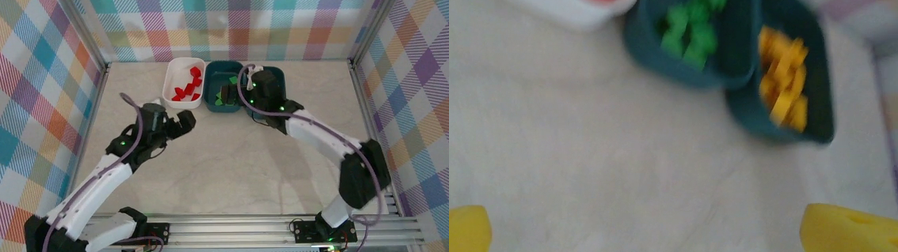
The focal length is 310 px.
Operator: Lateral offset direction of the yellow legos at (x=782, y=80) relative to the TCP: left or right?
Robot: Right
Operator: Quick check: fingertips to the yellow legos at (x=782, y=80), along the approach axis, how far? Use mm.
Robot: 350 mm
